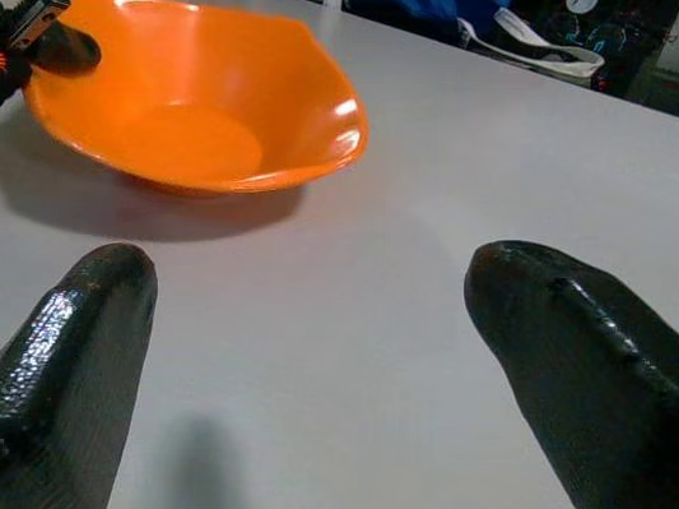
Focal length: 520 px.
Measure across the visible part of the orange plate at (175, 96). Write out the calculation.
Physical size ≈ 18.0 cm
Endpoints: (33, 76), (366, 123)
Apparent size = sqrt((366 - 33)^2 + (123 - 76)^2) = 336 px
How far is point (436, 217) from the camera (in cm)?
30.8
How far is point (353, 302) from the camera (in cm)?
23.7
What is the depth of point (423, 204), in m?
0.319
